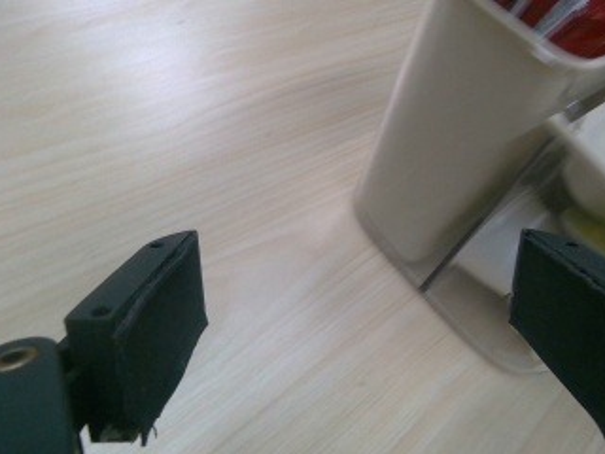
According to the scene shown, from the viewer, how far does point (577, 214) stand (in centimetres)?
16.0

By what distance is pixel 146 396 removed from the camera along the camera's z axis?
0.235 ft

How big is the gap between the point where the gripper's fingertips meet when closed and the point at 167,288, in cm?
5.2

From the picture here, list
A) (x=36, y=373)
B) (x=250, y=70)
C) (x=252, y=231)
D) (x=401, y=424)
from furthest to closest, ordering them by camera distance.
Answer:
1. (x=250, y=70)
2. (x=252, y=231)
3. (x=401, y=424)
4. (x=36, y=373)

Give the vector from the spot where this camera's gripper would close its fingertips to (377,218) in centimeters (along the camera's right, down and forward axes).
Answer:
(2.7, -1.1, 11.4)

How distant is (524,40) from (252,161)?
167 mm

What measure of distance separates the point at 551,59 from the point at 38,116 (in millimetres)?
265

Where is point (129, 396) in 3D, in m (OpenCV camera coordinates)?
(-0.028, 0.027, 0.066)

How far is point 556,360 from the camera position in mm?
78

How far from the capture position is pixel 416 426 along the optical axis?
0.182 meters

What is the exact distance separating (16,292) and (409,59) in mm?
201

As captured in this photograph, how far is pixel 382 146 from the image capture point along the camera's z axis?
0.667ft

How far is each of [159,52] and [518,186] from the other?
0.867 feet

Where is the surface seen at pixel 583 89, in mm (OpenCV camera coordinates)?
(89, -44, 126)

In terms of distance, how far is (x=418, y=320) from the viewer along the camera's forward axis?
0.213 m

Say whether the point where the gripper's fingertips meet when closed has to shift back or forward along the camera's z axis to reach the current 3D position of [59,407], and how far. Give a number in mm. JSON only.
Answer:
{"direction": "back", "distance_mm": 60}

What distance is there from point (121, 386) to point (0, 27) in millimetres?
328

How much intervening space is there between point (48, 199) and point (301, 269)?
5.40 inches

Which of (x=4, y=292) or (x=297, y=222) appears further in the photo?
(x=297, y=222)

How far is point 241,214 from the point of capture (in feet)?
0.759

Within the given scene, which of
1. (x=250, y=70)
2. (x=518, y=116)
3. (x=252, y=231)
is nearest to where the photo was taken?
(x=518, y=116)

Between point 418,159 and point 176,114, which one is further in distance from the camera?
point 176,114

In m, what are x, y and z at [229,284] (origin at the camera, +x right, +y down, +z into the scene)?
(-0.036, 0.029, 0.206)

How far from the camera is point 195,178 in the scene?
0.240 metres

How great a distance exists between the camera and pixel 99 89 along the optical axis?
0.268 meters

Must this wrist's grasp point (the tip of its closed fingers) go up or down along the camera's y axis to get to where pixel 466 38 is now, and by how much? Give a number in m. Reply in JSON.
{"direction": "up", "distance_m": 0.072}
